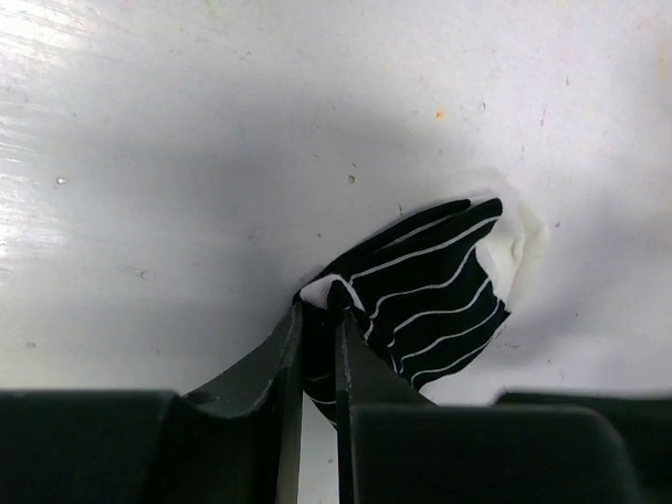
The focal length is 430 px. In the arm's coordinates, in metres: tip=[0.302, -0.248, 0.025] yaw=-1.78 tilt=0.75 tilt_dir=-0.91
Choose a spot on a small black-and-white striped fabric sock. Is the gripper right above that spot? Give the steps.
Small black-and-white striped fabric sock: at (429, 287)
Where the gripper would land: (317, 314)
Error right in the picture ≈ 0.050 m
Error up in the picture ≈ 0.001 m
Picture right, in the arm's axes = (cos(yaw), sin(yaw)) = (cos(-1.78), sin(-1.78)) = (-0.208, -0.978)
Picture up, in the arm's axes = (-sin(yaw), cos(yaw)) = (0.978, -0.208)
Move = error right × picture right + error up × picture up = 0.050 × (-0.208, -0.978) + 0.001 × (0.978, -0.208) = (-0.009, -0.049) m
Target = tip + move = (0.302, -0.248) + (-0.009, -0.049) = (0.293, -0.297) m
Length of the move = √((-0.009)² + (-0.049)²) = 0.050 m
Lined up (within 0.02 m)? 0.050 ≥ 0.02, so no
